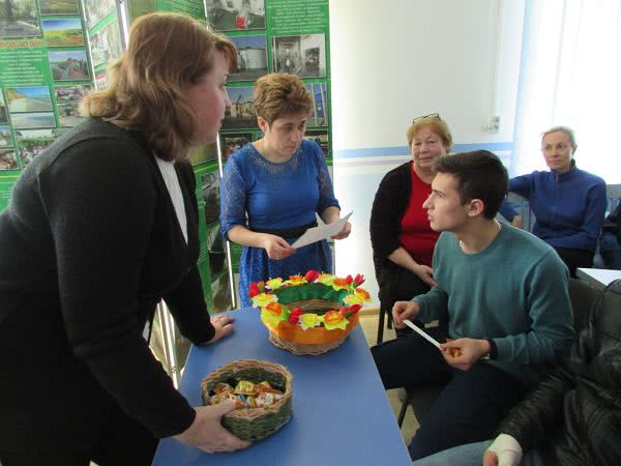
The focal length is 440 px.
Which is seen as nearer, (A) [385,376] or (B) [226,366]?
(B) [226,366]

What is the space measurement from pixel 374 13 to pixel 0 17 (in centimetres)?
207

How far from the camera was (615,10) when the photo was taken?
2.94m

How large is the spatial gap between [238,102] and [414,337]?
176cm

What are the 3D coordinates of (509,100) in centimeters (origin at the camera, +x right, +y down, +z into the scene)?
(141, -94, 310)

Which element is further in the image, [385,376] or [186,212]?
[385,376]

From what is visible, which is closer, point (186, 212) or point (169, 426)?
point (169, 426)

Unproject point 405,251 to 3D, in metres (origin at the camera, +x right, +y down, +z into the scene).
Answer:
(0.52, 0.10, 2.40)

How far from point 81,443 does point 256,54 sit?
223 centimetres

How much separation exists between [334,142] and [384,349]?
1.84 metres

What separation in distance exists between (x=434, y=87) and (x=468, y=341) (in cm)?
221

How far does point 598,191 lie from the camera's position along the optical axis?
2.67 metres

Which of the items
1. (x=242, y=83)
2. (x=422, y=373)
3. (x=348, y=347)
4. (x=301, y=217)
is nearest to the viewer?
(x=348, y=347)

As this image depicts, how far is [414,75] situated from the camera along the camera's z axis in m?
2.98

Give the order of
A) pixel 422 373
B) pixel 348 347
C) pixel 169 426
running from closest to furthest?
pixel 169 426
pixel 348 347
pixel 422 373

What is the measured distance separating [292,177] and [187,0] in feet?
3.83

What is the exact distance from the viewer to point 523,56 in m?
3.00

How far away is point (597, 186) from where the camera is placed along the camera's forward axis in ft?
8.77

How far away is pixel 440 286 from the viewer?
168 centimetres

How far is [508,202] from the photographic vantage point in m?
2.92

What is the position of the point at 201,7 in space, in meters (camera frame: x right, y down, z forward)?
(-0.62, -1.28, 2.49)

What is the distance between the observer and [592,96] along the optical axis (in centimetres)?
310

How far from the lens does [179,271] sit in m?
0.88
